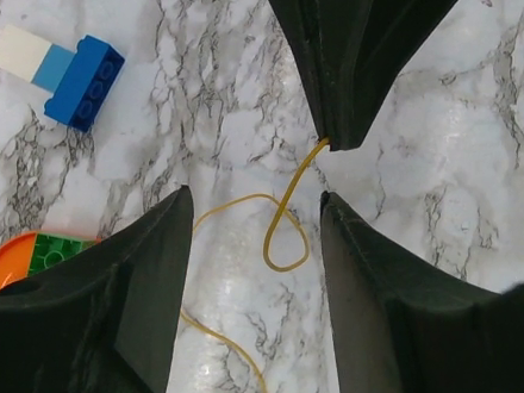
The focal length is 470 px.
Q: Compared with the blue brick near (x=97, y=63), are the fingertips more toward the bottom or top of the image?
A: Bottom.
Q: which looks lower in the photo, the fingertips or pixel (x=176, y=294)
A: Pixel (x=176, y=294).
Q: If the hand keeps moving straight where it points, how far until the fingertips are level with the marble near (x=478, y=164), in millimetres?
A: Approx. 124 mm.
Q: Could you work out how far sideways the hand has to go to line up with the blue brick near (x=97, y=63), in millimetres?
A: 118 mm left.
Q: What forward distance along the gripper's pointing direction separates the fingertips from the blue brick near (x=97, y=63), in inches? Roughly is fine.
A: Approx. 7 in.
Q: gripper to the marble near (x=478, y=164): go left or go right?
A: Right.
